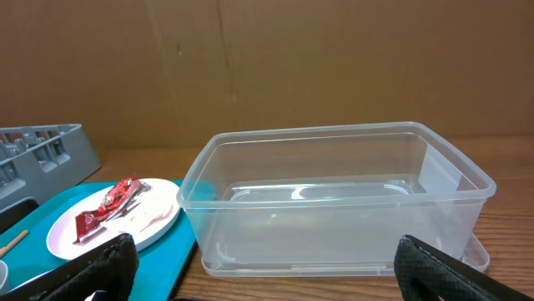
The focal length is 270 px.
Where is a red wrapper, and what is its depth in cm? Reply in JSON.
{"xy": [128, 188], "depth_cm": 44.7}
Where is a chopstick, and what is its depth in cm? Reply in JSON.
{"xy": [25, 233], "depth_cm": 41.0}
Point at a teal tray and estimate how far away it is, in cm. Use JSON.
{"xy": [30, 260], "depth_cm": 36.4}
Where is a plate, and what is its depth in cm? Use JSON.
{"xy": [68, 250], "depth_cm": 35.7}
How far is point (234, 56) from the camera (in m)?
0.562
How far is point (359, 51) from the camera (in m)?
0.523
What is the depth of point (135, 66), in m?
0.605
